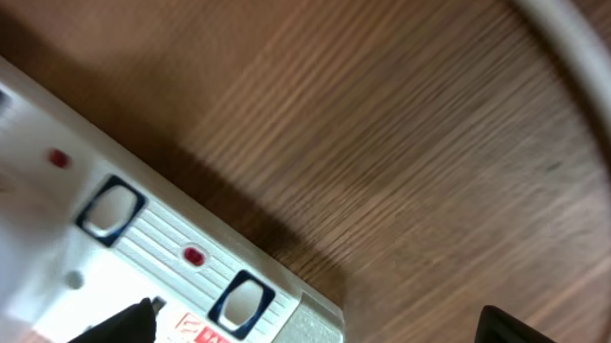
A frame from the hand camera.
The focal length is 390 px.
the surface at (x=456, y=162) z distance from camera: 0.137 m
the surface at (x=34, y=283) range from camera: 0.118 m
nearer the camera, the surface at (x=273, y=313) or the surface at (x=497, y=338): The surface at (x=497, y=338)
